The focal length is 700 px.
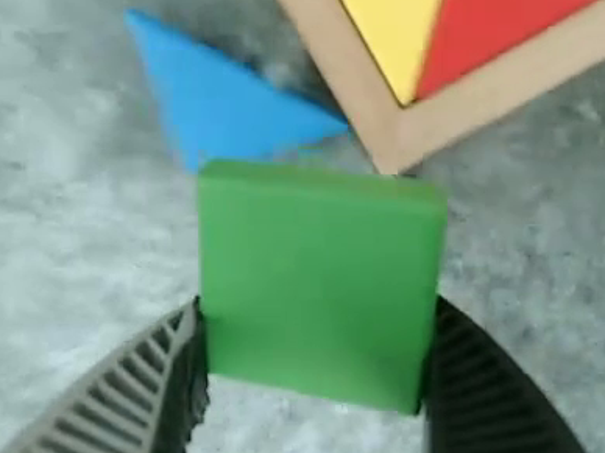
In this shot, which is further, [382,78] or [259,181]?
[382,78]

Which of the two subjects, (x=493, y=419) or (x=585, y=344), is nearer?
(x=493, y=419)

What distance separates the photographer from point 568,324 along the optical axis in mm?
166

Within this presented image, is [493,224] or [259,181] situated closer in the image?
[259,181]

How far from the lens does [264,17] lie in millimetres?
147

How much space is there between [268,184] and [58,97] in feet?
0.235

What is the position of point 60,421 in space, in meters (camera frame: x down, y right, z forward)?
(0.026, -0.032, 0.094)

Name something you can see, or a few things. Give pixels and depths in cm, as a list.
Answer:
- green square (323, 263): 10.9 cm

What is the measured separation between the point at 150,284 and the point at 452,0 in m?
0.093

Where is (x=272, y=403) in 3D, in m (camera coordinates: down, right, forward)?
(0.045, -0.008, 0.178)

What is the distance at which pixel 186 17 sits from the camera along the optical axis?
0.148 m

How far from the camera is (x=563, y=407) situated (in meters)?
0.173

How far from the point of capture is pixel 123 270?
0.549ft

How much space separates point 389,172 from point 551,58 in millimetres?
38

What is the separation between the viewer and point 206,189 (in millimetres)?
110

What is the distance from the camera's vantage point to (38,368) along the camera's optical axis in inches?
6.98

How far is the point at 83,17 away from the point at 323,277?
8.2 cm

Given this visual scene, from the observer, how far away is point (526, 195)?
156 millimetres
